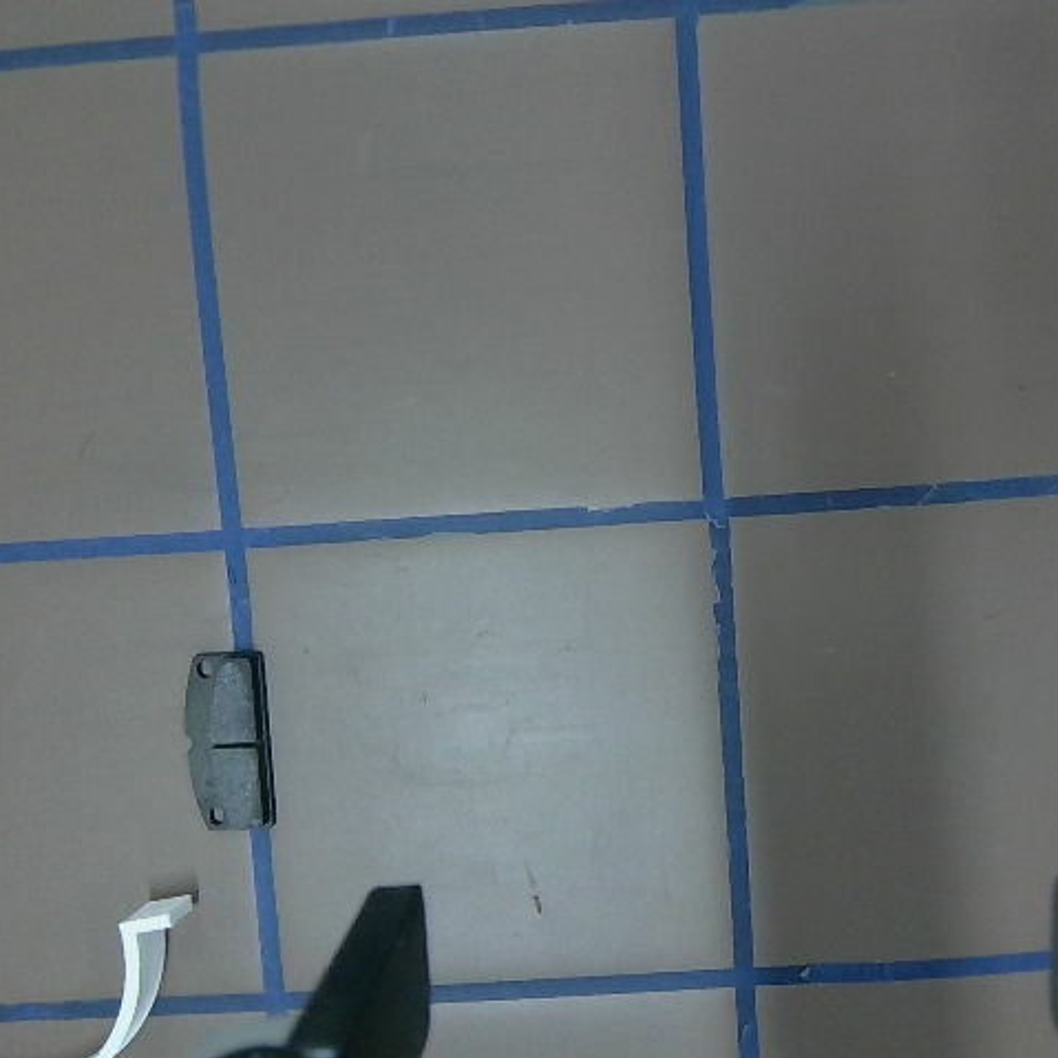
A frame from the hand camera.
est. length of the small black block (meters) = 0.09
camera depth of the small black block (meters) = 0.53
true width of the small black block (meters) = 0.04
